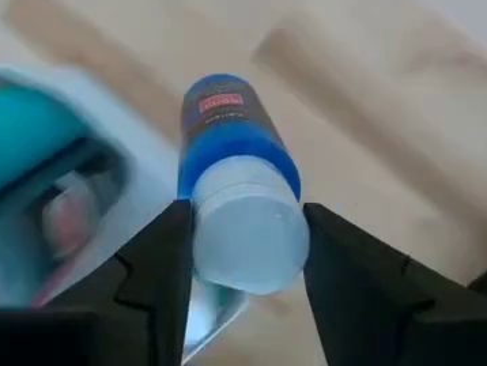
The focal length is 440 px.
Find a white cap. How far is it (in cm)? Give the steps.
Location: (252, 225)
Opposite edges: (248, 157), (252, 291)
Size in pixels = √((252 − 248)² + (291 − 157)²) = 134 px
Physical size ≈ 3.2 cm
Distance = focal length × physical size / size in pixels = 440 × 3.2 / 134 = 10.5 cm
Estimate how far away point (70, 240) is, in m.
0.22
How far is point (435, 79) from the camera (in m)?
0.27
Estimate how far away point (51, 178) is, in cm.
23.5
